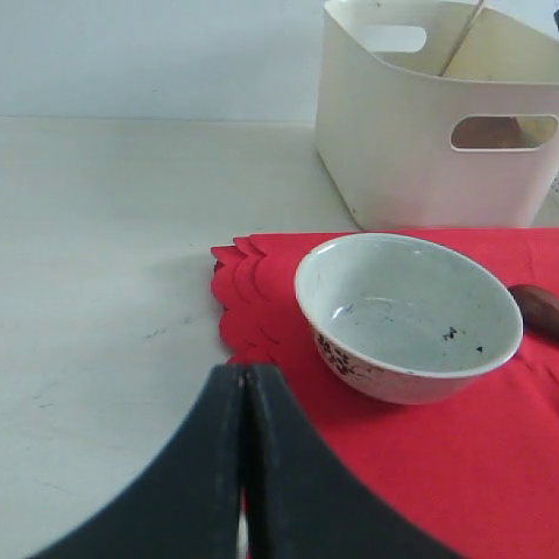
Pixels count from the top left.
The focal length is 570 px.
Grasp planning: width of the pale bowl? 4.3 inches.
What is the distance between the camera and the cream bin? 16.4 inches.
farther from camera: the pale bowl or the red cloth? The pale bowl.
